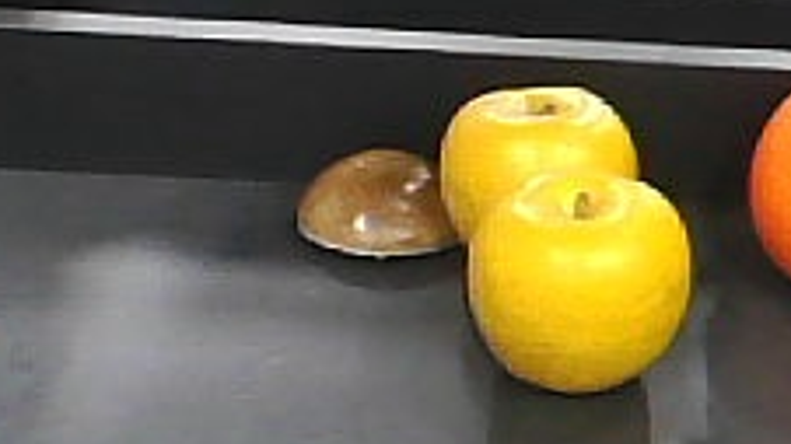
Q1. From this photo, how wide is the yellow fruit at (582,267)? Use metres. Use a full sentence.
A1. The yellow fruit at (582,267) is roughly 0.082 meters across.

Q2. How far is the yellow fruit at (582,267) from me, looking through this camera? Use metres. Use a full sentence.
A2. In camera coordinates, the yellow fruit at (582,267) has a depth of 0.619 meters.

